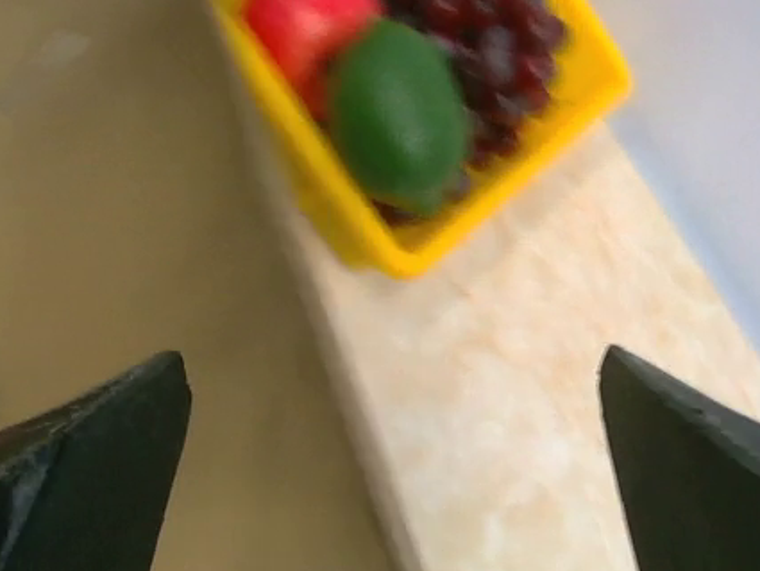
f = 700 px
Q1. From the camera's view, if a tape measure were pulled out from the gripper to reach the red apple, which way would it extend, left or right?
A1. Left

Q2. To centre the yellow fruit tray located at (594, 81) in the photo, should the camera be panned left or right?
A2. Right

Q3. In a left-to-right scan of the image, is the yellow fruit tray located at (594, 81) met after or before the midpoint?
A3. After

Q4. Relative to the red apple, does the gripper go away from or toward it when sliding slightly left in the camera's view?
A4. Toward

